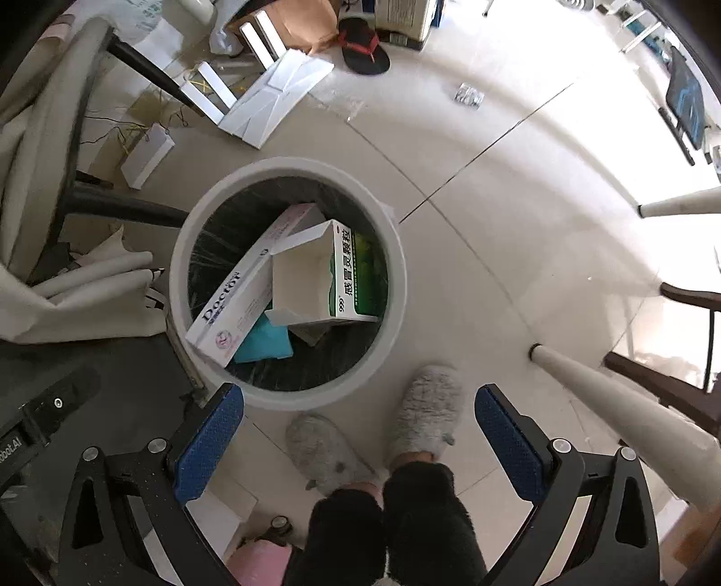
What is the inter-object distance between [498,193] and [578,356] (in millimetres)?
436

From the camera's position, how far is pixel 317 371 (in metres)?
0.317

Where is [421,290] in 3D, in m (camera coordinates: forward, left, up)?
(0.520, -0.123, 0.024)

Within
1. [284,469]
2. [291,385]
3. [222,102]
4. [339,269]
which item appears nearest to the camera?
[339,269]

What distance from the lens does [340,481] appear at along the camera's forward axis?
0.471 metres

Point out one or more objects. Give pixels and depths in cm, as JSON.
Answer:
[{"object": "medicine box", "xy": [315, 275], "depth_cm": 24.2}]

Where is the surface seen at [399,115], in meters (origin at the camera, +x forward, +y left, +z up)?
(0.482, -0.089, 0.396)

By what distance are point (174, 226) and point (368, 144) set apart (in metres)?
0.396

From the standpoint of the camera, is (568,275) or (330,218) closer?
(330,218)

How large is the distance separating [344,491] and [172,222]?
0.573 meters

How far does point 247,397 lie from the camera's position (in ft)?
0.885

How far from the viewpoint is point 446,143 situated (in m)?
0.482

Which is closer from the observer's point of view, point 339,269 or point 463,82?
point 339,269

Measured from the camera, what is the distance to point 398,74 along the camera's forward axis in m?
0.467

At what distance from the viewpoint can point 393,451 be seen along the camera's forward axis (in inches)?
19.49

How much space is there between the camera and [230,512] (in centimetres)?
51.0

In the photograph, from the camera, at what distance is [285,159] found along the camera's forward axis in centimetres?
24.3

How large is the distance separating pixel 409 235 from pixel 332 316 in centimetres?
34.1
